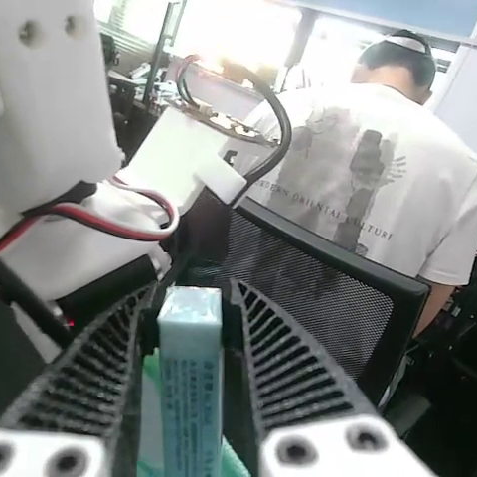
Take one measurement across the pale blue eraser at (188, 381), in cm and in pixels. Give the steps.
Actual size ≈ 1.6 cm
Edges: (162, 382), (221, 381)
Size in pixels = √((221 - 162)² + (382 - 381)²) = 59 px
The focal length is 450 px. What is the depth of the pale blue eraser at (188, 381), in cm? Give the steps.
Depth = focal length × actual size / size in pixels = 450 × 1.6 / 59 = 12.2 cm
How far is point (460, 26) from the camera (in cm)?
184.0
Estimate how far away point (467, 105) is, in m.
1.83
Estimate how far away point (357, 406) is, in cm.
8.5
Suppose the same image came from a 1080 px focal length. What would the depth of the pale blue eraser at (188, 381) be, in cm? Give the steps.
Depth = focal length × actual size / size in pixels = 1080 × 1.6 / 59 = 29.3 cm
